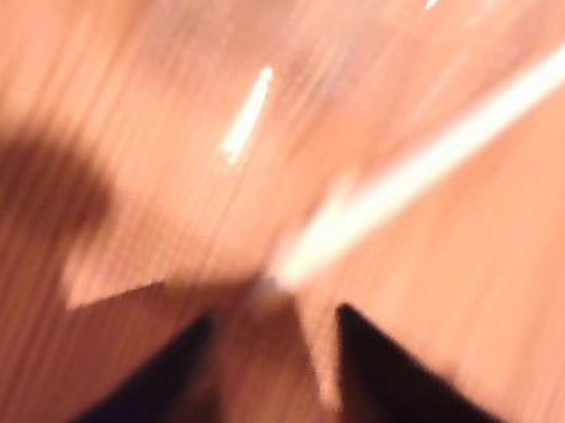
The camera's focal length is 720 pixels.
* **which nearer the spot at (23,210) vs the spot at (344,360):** the spot at (344,360)
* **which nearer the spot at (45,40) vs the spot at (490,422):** the spot at (490,422)
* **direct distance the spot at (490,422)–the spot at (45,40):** 5.6 inches
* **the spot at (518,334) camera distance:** 7.3 inches
